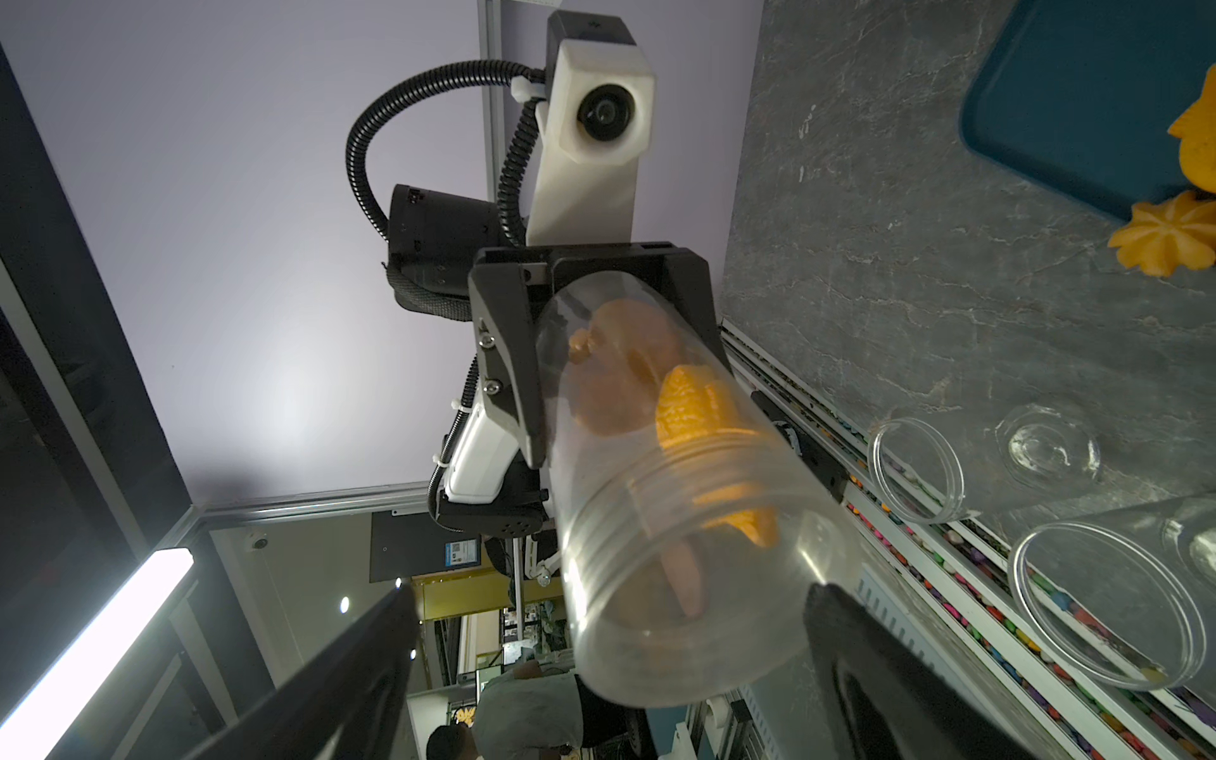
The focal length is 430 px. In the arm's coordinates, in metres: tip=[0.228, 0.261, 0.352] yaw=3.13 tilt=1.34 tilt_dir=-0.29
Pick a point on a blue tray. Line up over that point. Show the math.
Blue tray: pixel (1091, 75)
Spot straight below the gripper: right of the picture
Offset right in the picture ≈ -0.134 m
Offset up in the picture ≈ 0.189 m
Picture right, in the arm's axes = (cos(yaw), sin(yaw)) = (cos(3.13), sin(3.13)) = (-1.000, 0.012)
Picture up, in the arm's axes = (-sin(yaw), cos(yaw)) = (-0.012, -1.000)
Move = offset right · picture right + offset up · picture up = -0.134 · (-1.000, 0.012) + 0.189 · (-0.012, -1.000) = (0.132, -0.191) m
New position = tip + move = (0.228, 0.261) + (0.132, -0.191) = (0.360, 0.070) m
Length of the move = √(0.132² + (-0.191)²) = 0.232 m
Lined up before moving (within 0.02 m)? 0.232 ≥ 0.02, so no
